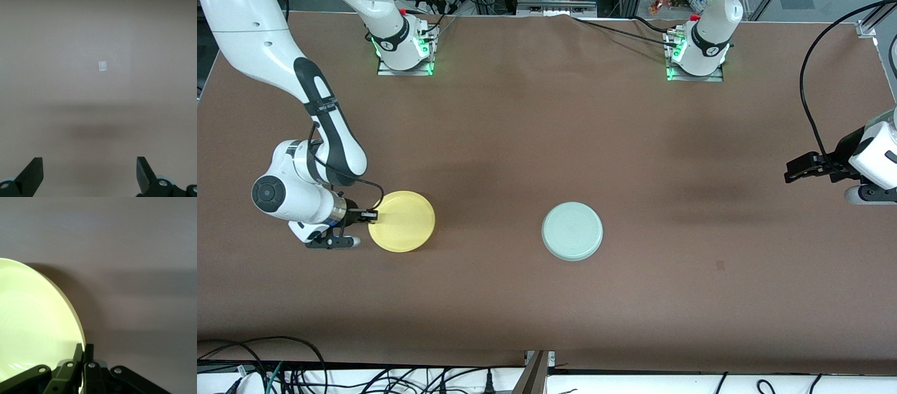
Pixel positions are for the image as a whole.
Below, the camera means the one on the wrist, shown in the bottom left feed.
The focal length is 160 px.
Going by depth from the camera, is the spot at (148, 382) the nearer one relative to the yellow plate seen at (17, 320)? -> Yes.
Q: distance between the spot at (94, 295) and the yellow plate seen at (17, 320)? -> 3.7 inches.
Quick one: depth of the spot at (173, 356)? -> 7.9 inches.
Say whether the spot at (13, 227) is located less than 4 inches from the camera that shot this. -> No.
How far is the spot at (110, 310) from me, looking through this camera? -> 7.5 inches.
